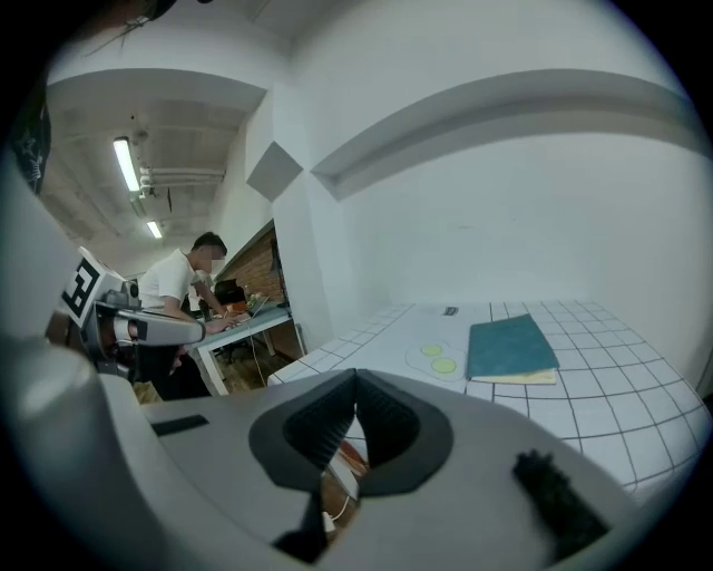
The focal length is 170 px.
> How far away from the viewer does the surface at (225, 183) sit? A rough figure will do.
Close to 68 inches.
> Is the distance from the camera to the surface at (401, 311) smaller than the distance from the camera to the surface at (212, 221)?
Yes
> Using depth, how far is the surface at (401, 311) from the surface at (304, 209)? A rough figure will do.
I'd say 25 inches.
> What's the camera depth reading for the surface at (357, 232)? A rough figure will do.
32 inches.
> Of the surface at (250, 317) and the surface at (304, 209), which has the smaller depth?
Closer: the surface at (304, 209)
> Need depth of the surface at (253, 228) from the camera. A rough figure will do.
Approximately 52 inches.
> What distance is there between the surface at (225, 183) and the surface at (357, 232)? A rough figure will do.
Somewhere around 91 inches.
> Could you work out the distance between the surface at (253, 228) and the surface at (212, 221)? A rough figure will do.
~101 inches
